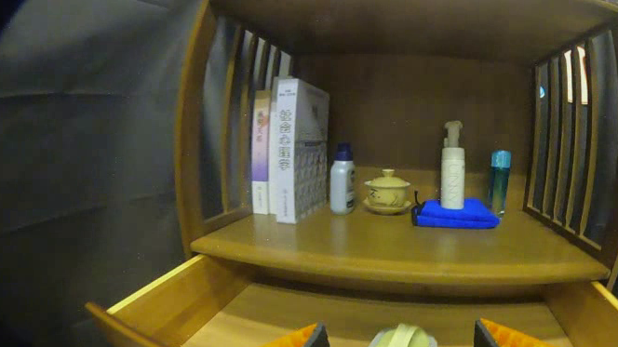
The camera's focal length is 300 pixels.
what depth is the spot at pixel column 530, row 50 at
[mm] 392
What's the depth of the spot at pixel column 164, row 308 in this frame? [mm] 291
From this vantage point, how far off is the spot at pixel column 555, row 222? [mm] 359
What is the distance between the spot at pixel column 530, row 50 and the spot at pixel column 583, row 243, measured point to point? [mm] 390
Looking at this photo, would you say the spot at pixel column 476, row 182 is nearer to the camera than the spot at pixel column 583, row 243? Reply YES or NO. NO.
Camera distance of the spot at pixel column 507, row 321? [mm] 287
Please report the distance between the lens and the spot at pixel column 187, row 326. [mm] 319
How far does the spot at pixel column 476, row 182 sit from the spot at pixel column 555, row 222? [mm] 208
